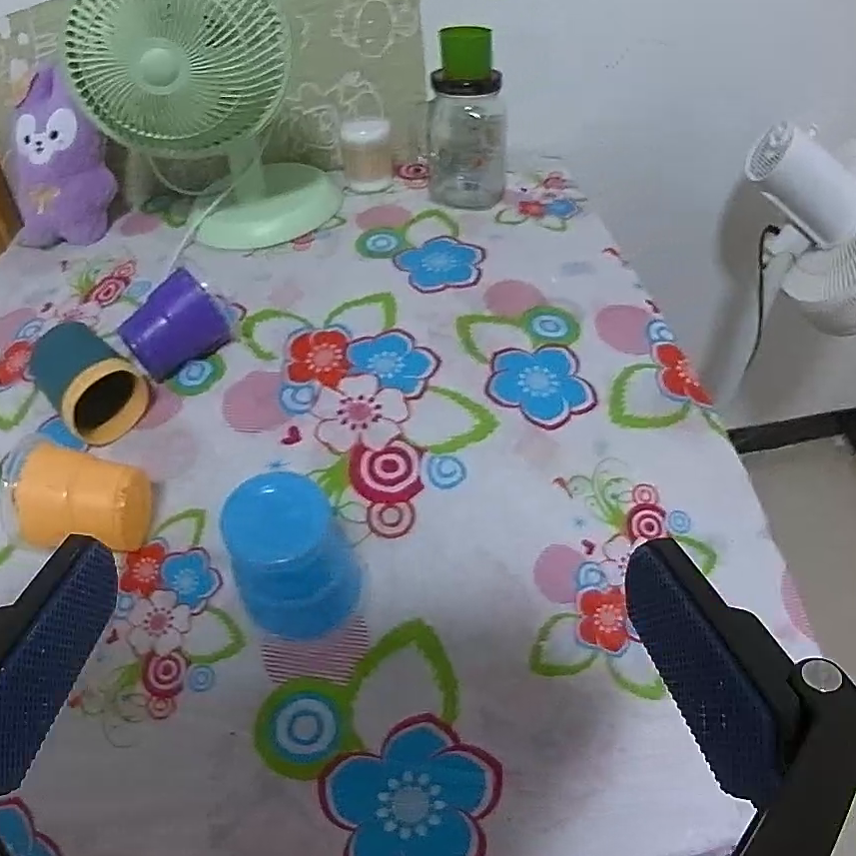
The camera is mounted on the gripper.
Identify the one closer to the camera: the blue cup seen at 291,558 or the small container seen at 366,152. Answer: The blue cup
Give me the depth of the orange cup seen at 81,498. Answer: 33 cm
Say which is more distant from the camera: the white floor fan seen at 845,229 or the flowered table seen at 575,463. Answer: The white floor fan
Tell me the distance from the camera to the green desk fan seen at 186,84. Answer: 46 cm
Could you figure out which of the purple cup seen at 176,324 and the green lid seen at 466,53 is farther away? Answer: The green lid
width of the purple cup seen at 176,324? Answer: 8 cm
